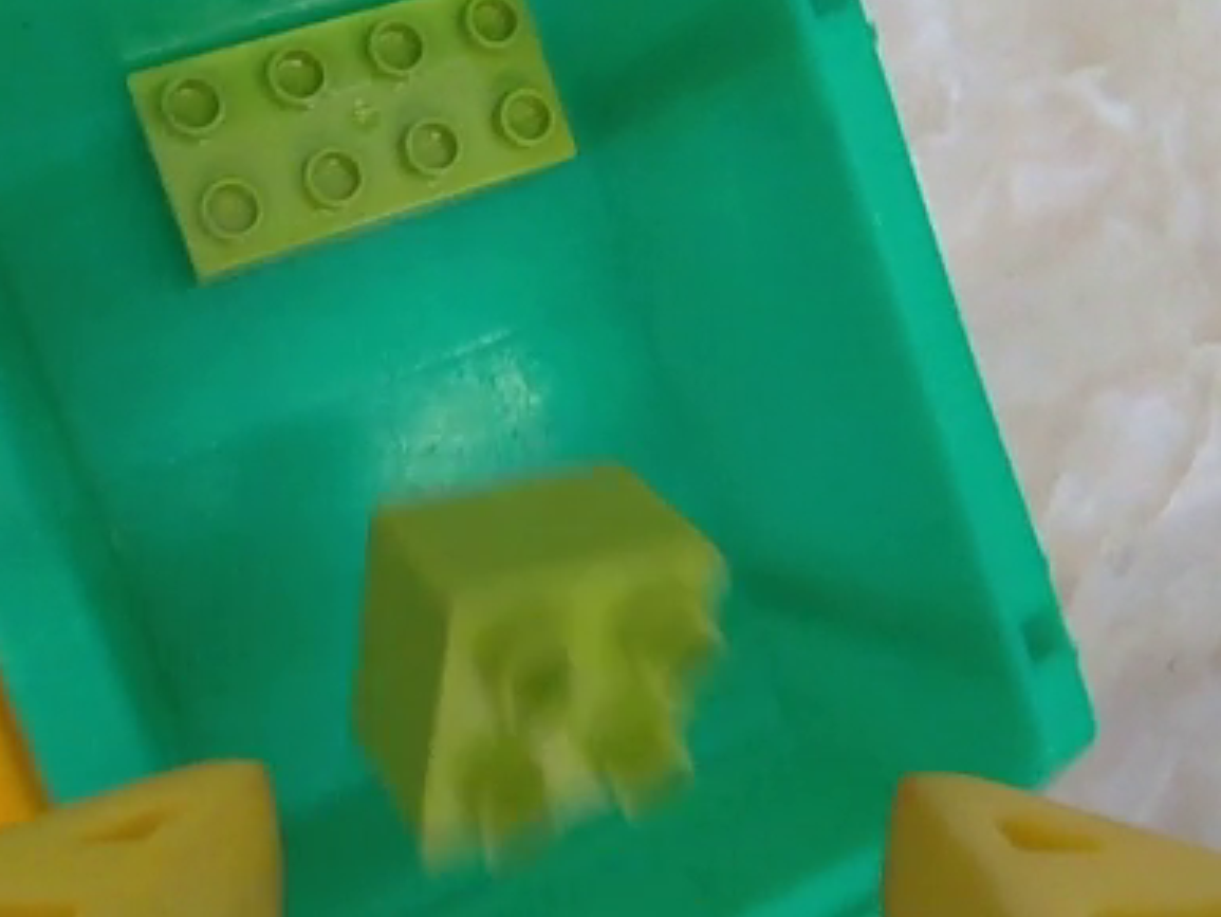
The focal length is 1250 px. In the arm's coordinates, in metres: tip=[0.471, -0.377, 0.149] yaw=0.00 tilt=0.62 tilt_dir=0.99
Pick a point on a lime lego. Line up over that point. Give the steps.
Lime lego: at (537, 655)
Spot straight below the gripper: (504, 768)
Error right in the image ≈ 0.003 m
Error up in the image ≈ 0.010 m
Image right, in the arm's axes = (cos(yaw), sin(yaw)) = (cos(0.00), sin(0.00)) = (1.000, 0.000)
Image up, in the arm's axes = (-sin(yaw), cos(yaw)) = (0.000, 1.000)
Move = error right * image right + error up * image up = 0.003 * (1.000, 0.000) + 0.010 * (0.000, 1.000) = (0.003, 0.010) m
Goal = tip + move = (0.471, -0.377) + (0.003, 0.010) = (0.474, -0.367) m
Distance to move = sqrt(0.003^2 + 0.010^2) = 0.010 m
Already lined up (within 0.02 m)? 0.010 < 0.02, so yes
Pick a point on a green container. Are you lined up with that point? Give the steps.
Green container: at (880, 401)
Spot straight below the gripper: (504, 768)
Error right in the image ≈ 0.063 m
Error up in the image ≈ 0.035 m
Image right, in the arm's axes = (cos(yaw), sin(yaw)) = (cos(0.00), sin(0.00)) = (1.000, 0.000)
Image up, in the arm's axes = (-sin(yaw), cos(yaw)) = (0.000, 1.000)
Move = error right * image right + error up * image up = 0.063 * (1.000, 0.000) + 0.035 * (0.000, 1.000) = (0.063, 0.035) m
Goal = tip + move = (0.471, -0.377) + (0.063, 0.035) = (0.534, -0.342) m
Distance to move = sqrt(0.063^2 + 0.035^2) = 0.072 m
Lined up (within 0.02 m)? 0.072 >= 0.02, so no
